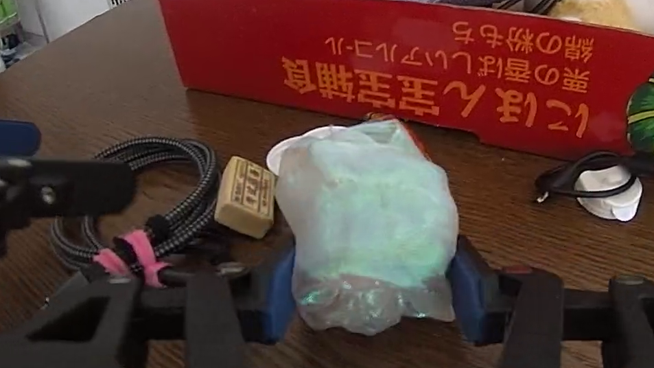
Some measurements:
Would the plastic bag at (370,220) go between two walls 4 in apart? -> Yes.
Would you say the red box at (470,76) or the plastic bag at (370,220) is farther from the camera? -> The red box.
